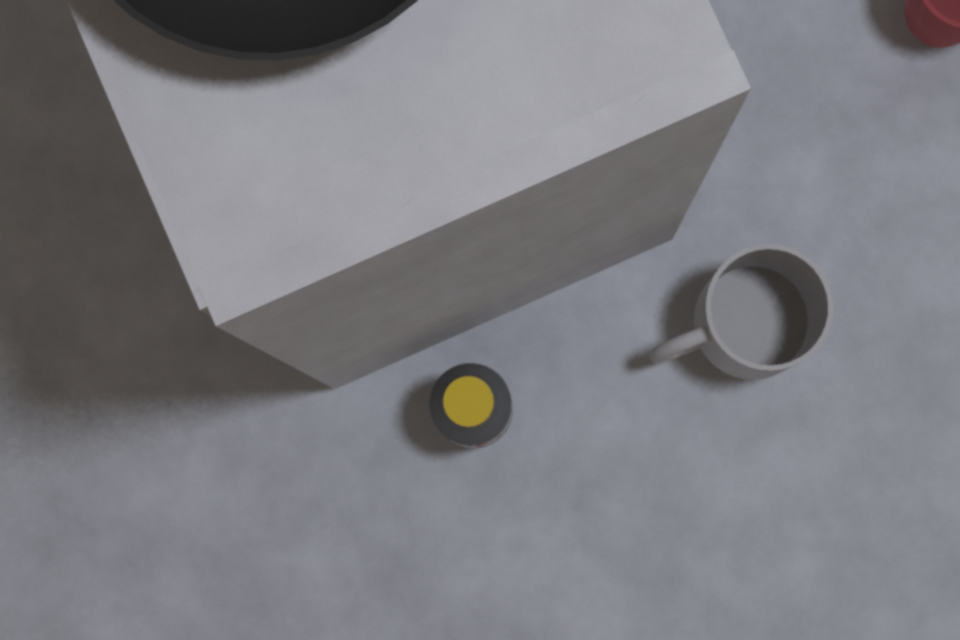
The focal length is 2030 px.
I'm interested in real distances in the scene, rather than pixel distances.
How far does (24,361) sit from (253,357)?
5.98 inches

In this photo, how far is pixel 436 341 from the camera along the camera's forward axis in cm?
131.8

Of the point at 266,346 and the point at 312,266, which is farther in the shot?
the point at 266,346

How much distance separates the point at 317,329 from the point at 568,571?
387 mm

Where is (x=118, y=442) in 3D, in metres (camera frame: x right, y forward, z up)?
(-0.238, 1.337, -0.081)

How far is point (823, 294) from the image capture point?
1245 mm

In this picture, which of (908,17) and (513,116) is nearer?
(513,116)

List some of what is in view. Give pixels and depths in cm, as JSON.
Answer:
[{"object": "bottle", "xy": [471, 405], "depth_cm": 121.9}]

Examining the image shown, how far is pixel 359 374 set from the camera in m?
1.31

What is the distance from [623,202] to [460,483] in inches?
13.82

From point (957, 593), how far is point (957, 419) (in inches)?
4.42

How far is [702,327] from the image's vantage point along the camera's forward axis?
49.21 inches

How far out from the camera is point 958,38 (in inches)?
50.95

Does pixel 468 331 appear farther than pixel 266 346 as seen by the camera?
Yes

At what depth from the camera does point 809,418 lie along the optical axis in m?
1.33

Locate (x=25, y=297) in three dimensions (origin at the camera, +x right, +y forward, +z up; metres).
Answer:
(-0.301, 1.347, 0.015)

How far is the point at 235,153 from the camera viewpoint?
0.85 metres

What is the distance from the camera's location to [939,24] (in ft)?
4.14
